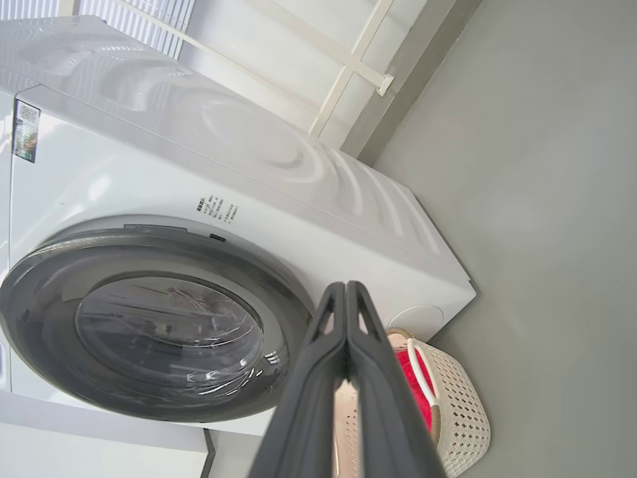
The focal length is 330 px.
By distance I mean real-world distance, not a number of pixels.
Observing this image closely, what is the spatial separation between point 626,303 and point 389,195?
19.02 inches

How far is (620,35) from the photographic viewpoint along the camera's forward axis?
0.502 metres

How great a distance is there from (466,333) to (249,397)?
433mm

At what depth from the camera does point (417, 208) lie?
0.792m

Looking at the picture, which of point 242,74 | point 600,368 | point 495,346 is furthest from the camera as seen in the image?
point 242,74

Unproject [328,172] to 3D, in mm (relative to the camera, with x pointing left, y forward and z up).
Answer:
(-21, 673, 133)

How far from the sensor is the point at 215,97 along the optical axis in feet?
2.149

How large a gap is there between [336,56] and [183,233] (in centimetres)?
102.4

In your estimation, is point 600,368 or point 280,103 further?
point 280,103

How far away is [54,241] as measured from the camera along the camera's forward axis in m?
0.394

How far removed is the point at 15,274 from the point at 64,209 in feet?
0.346

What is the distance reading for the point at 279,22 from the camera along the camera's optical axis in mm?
1156

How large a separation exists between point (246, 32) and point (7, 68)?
2.975 ft

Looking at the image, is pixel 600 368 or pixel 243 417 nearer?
pixel 600 368

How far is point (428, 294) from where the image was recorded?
56.1 cm

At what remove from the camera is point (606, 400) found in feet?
1.136

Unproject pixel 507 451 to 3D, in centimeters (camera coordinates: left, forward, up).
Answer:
(-27.2, 42.8, -30.6)

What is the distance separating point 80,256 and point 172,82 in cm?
34.9

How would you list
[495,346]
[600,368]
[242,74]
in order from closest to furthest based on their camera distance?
1. [600,368]
2. [495,346]
3. [242,74]

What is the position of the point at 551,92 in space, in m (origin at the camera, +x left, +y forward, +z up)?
(-0.434, 0.599, 0.274)

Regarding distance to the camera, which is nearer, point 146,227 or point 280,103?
point 146,227

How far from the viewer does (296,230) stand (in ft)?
1.500

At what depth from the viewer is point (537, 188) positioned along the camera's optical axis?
553 millimetres
